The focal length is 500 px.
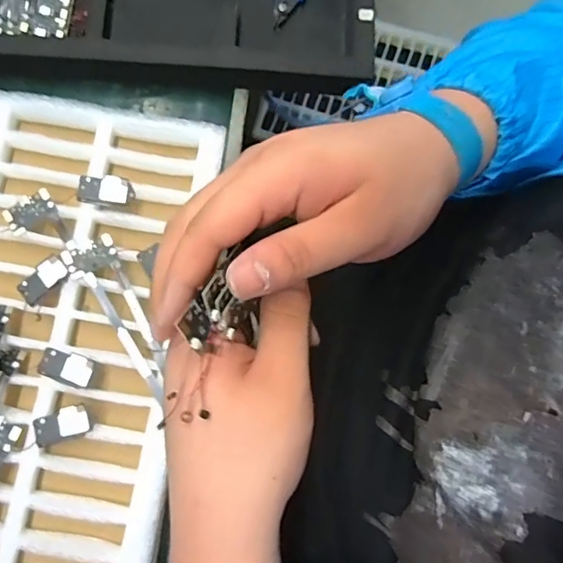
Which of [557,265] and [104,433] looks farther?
[104,433]

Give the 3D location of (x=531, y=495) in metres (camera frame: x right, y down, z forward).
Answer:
(0.098, 0.087, 0.230)

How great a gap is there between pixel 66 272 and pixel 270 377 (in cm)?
18.8

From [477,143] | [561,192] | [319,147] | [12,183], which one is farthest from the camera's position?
[12,183]

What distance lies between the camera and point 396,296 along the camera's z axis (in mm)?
326

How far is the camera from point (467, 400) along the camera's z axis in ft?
0.88

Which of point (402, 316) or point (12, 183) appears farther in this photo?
point (12, 183)

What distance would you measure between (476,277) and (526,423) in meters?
0.07

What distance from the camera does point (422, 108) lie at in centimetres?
25.2

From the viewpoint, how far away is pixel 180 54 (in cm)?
41.0

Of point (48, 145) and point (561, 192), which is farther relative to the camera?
point (48, 145)

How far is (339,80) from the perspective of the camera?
439 millimetres

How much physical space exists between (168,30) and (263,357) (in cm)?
32.4

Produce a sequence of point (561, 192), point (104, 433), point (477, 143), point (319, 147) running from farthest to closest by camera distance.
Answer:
1. point (104, 433)
2. point (561, 192)
3. point (477, 143)
4. point (319, 147)

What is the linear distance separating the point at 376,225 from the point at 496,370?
103 millimetres

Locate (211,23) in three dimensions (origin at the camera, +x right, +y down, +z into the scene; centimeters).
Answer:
(-6.3, -22.4, 42.5)

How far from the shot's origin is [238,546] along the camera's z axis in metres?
0.22

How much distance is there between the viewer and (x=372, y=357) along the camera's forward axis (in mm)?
316

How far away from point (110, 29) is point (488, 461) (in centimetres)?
42.1

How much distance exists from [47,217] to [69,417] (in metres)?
0.14

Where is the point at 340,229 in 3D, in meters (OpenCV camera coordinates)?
(0.022, -0.021, 0.211)

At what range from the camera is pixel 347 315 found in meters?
0.32

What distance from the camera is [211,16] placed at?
0.43 m
